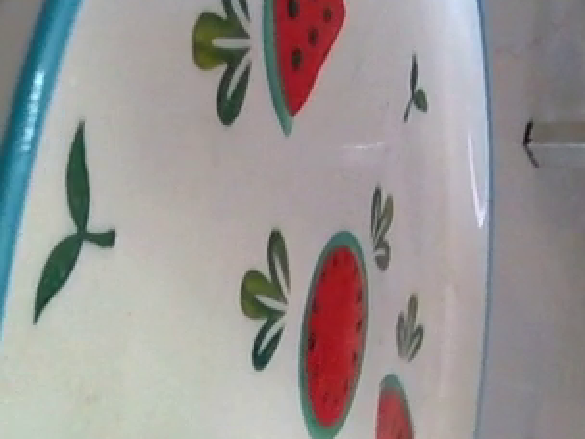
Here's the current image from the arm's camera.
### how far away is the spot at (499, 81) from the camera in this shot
27.1 cm

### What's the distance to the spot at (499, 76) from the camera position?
27.1 cm

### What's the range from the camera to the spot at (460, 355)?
22.6 cm

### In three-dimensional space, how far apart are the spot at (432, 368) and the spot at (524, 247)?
11.0 cm

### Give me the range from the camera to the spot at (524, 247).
30.6 cm

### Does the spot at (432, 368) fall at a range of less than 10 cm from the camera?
No

